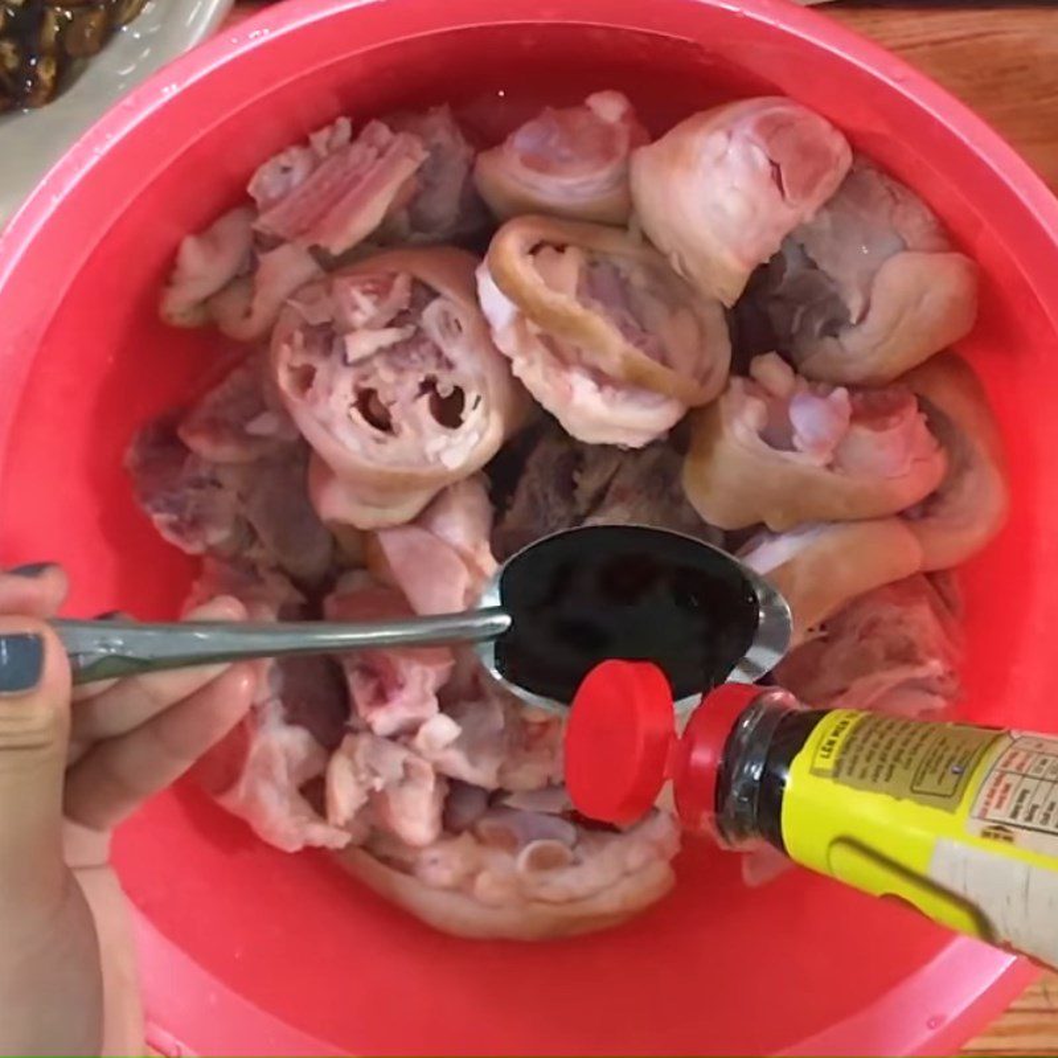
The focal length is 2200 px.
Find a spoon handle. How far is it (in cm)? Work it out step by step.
Pixel: (254, 639)
Endpoints: (68, 651), (508, 623)
Apparent span = √((508 - 68)² + (651 - 623)²) = 441 px
Actual span ≈ 9.6 cm
Depth = focal length · actual span / apparent span = 2200 · 9.6 / 441 = 47.9 cm
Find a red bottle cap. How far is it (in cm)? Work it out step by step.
Pixel: (646, 743)
Endpoints: (565, 753), (729, 734)
Apparent span = √((729 - 565)² + (753 - 734)²) = 165 px
Actual span ≈ 3.6 cm
Depth = focal length · actual span / apparent span = 2200 · 3.6 / 165 = 48.0 cm
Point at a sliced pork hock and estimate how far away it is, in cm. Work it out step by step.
Pixel: (524, 876)
Endpoints: (360, 878), (669, 870)
Apparent span = √((669 - 360)² + (878 - 870)²) = 309 px
Actual span ≈ 8.2 cm
Depth = focal length · actual span / apparent span = 2200 · 8.2 / 309 = 58.4 cm
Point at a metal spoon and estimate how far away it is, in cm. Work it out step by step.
Pixel: (482, 622)
Endpoints: (69, 648), (783, 601)
Apparent span = √((783 - 69)² + (648 - 601)²) = 716 px
Actual span ≈ 17.6 cm
Depth = focal length · actual span / apparent span = 2200 · 17.6 / 716 = 54.1 cm
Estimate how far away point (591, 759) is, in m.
0.479
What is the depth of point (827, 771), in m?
0.442
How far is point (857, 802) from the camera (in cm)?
43.5
